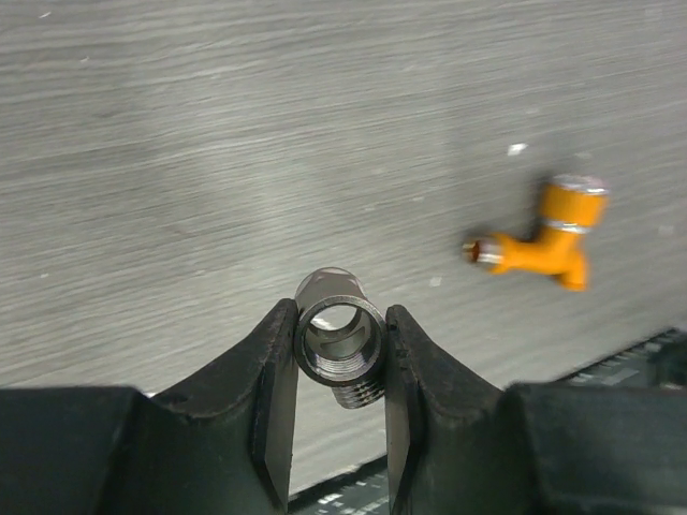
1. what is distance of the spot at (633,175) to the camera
I'd say 0.365m.
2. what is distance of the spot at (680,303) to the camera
I'd say 0.424m.
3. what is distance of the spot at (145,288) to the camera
I'd say 0.241m.
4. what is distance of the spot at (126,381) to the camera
I'd say 0.246m.
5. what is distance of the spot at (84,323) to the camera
I'd say 0.233m.
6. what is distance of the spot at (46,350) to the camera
I'd say 0.229m.
